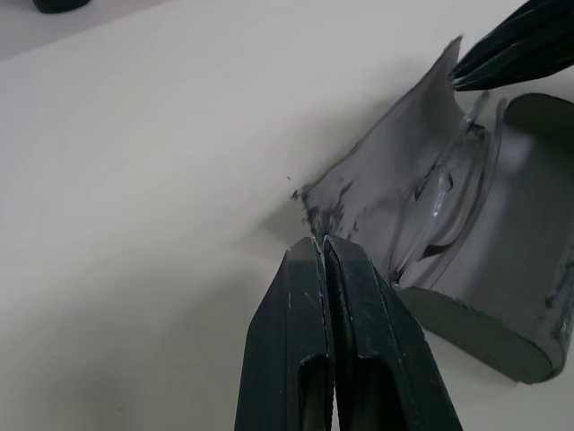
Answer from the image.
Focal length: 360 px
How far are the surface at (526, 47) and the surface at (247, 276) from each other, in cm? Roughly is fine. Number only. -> 16
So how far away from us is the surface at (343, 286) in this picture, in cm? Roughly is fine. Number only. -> 7
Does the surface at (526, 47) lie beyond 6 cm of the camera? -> yes
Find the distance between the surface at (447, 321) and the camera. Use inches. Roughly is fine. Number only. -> 5
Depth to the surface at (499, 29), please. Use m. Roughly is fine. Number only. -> 0.16
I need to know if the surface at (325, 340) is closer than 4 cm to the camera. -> no
